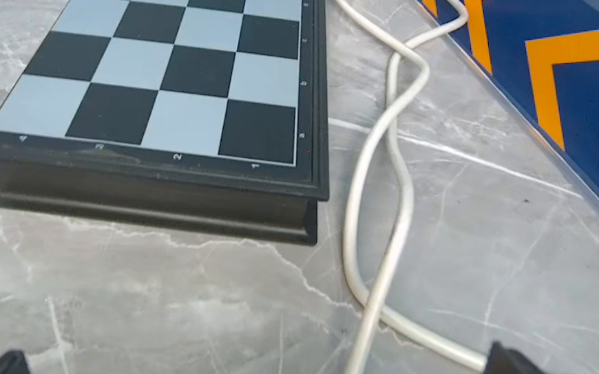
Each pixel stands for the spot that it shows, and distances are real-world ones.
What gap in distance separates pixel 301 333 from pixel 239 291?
3.2 centimetres

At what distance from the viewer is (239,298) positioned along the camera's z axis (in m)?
0.213

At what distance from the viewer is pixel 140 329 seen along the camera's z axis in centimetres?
20.0

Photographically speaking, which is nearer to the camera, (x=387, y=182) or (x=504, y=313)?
(x=504, y=313)

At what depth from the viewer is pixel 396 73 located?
31.2cm

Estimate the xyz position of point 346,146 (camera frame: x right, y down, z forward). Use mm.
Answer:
(26, -23, 271)

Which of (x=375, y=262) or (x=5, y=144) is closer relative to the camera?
(x=5, y=144)

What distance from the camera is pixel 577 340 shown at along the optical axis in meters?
0.227

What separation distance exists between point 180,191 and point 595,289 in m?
0.203

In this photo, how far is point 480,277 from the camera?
23.7cm

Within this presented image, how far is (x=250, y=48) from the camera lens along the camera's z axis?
254 millimetres

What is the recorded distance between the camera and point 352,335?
0.213m

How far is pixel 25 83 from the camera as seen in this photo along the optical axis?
0.218 meters

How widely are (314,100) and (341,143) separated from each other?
4.3 cm

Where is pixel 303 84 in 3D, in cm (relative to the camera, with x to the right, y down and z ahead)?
(0.2, -5.2, 24.3)

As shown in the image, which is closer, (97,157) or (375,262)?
(97,157)

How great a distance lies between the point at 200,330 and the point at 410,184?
0.110 m

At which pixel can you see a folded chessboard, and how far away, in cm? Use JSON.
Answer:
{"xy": [186, 31], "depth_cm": 25.6}
